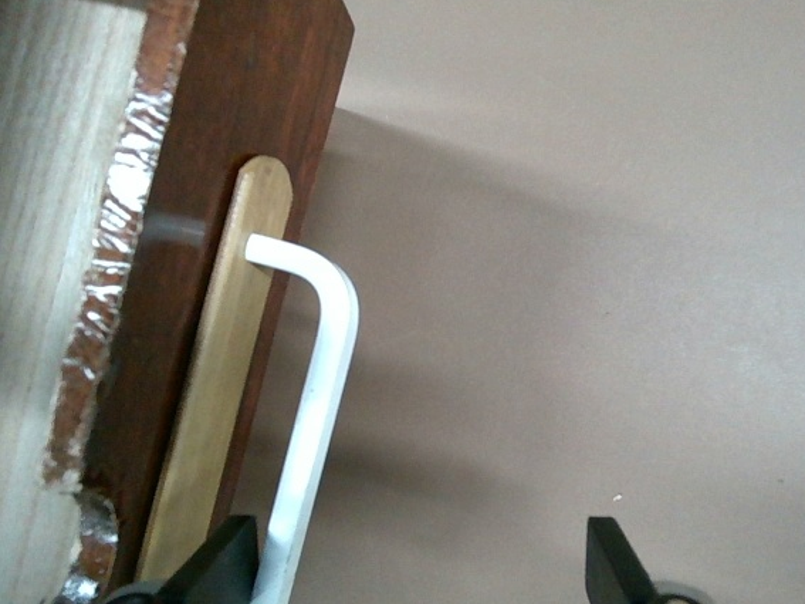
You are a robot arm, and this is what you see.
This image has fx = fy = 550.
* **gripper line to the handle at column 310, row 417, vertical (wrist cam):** up: 0.04 m
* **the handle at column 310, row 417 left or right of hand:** left
